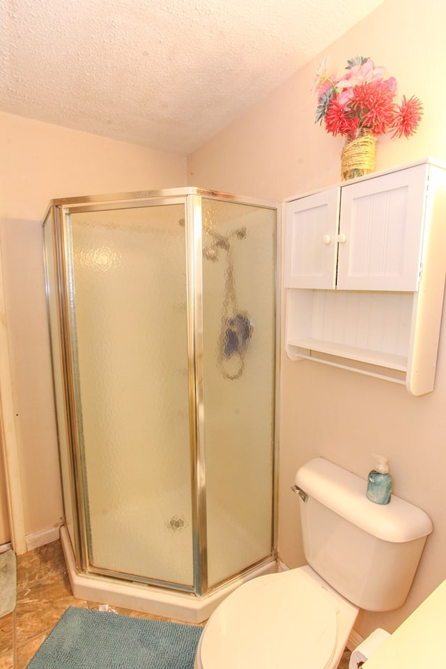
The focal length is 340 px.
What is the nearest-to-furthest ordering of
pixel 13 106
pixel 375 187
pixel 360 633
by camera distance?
pixel 375 187
pixel 360 633
pixel 13 106

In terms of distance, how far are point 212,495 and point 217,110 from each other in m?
1.81

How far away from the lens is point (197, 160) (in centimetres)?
208

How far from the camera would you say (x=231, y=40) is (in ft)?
3.91

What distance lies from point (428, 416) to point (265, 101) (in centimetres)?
146

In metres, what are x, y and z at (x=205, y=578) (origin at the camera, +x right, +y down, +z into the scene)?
(-0.08, 1.10, 1.54)

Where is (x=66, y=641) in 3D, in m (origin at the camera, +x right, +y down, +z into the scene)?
(-0.66, 1.29, 1.43)

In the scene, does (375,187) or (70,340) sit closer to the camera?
(375,187)

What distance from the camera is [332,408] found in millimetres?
1369

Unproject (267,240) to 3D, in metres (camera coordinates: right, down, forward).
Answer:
(0.21, -0.43, 1.56)

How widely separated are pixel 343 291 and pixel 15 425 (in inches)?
70.0

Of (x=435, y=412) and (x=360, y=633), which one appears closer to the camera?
(x=435, y=412)

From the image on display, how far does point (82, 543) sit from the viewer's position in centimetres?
164

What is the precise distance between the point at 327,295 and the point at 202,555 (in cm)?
126

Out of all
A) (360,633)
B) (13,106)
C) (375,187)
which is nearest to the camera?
(375,187)

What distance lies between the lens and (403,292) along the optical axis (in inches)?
40.6

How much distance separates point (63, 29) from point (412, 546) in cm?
200

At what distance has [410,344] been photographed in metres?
0.95

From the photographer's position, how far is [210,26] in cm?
113

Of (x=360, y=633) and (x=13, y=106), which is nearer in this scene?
(x=360, y=633)

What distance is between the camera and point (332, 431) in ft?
4.52

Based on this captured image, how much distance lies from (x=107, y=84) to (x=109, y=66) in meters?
0.12

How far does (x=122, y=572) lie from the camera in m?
1.63
